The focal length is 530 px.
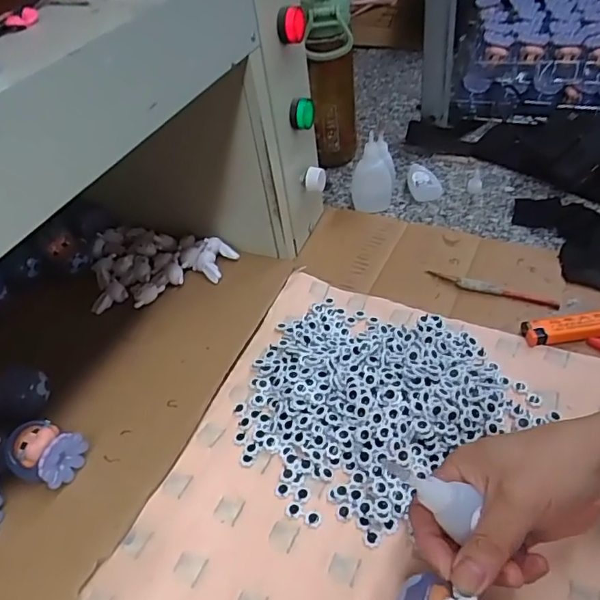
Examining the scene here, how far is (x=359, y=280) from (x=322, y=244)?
6.5 cm

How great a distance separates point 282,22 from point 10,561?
441 millimetres

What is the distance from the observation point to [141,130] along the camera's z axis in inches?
12.14

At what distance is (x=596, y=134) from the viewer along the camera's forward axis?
571 mm

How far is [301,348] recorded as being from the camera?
1.490ft

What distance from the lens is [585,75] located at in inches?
25.54

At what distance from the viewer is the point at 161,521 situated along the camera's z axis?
1.207 feet

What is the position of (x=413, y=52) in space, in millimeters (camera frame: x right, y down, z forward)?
(196, -429, 915)

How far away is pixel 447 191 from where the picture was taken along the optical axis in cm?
62.4

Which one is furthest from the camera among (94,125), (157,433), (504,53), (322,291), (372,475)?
(504,53)

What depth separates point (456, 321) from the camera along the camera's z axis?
47.4cm

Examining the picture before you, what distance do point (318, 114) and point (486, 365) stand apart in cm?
35.4

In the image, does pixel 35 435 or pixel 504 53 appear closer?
pixel 35 435

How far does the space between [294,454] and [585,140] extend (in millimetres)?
456

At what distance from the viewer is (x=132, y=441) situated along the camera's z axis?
40.6 centimetres

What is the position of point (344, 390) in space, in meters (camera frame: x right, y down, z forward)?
(0.034, 0.069, 0.403)

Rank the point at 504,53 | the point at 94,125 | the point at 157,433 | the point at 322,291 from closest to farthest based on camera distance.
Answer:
the point at 94,125 → the point at 157,433 → the point at 322,291 → the point at 504,53

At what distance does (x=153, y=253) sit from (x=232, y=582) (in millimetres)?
334

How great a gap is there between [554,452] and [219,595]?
0.220 metres

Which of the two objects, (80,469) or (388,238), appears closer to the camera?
(80,469)

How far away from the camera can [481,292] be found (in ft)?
1.618

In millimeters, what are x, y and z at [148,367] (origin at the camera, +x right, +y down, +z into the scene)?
(-131, 59, 459)

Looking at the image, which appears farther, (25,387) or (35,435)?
(25,387)
